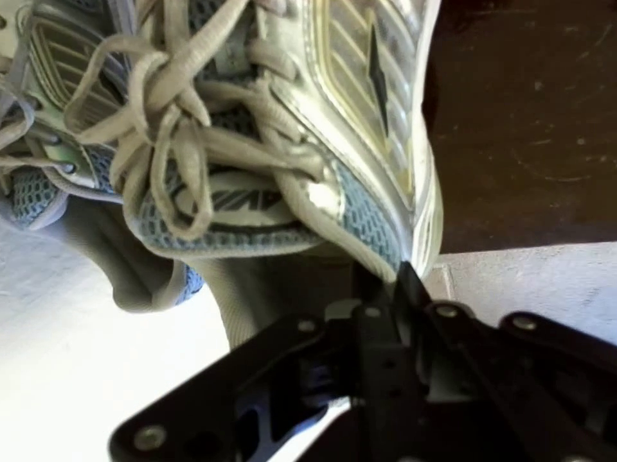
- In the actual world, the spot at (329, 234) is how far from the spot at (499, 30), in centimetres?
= 16.2
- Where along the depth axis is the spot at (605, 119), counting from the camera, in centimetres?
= 24.9
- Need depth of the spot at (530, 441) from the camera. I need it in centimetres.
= 7.6
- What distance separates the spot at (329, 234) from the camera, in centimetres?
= 13.6
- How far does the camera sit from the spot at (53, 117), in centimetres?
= 19.6
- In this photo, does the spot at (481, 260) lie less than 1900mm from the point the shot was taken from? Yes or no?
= yes
